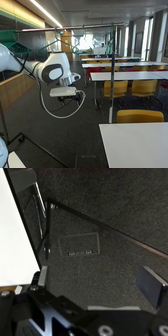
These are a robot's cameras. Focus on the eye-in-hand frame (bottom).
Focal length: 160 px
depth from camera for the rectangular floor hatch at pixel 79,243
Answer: About 1.38 m.
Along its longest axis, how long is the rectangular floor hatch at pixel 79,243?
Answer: About 0.35 m.
